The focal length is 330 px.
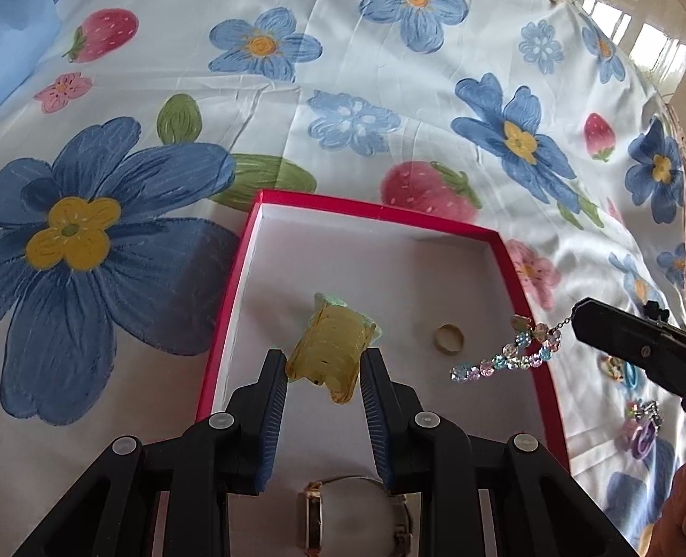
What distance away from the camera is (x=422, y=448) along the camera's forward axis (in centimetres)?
7.3

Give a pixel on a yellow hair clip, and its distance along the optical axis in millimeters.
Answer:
[327,361], 121 millimeters

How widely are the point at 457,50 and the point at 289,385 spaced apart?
1.654 feet

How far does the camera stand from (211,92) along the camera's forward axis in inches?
11.68

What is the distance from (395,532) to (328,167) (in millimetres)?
311

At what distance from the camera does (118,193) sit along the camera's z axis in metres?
0.212

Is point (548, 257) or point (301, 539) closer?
point (301, 539)

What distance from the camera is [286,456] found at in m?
0.154

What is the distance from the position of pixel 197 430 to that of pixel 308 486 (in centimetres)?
9.6

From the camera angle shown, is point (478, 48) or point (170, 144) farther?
point (478, 48)

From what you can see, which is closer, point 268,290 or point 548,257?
point 268,290

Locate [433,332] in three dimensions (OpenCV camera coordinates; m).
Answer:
(0.064, 0.038, 0.225)

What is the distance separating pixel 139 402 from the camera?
142mm

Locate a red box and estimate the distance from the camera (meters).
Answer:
(233,283), 0.186 meters

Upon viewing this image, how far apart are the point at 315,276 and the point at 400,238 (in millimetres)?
84

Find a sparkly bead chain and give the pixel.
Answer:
[511, 355]

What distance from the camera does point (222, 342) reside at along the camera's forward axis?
0.553ft

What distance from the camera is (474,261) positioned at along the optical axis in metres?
0.278

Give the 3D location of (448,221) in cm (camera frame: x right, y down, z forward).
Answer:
(9.0, -4.9, 26.9)

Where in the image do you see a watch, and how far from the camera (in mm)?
[356, 523], 136 mm

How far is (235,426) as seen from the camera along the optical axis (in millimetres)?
75

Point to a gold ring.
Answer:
(448, 338)
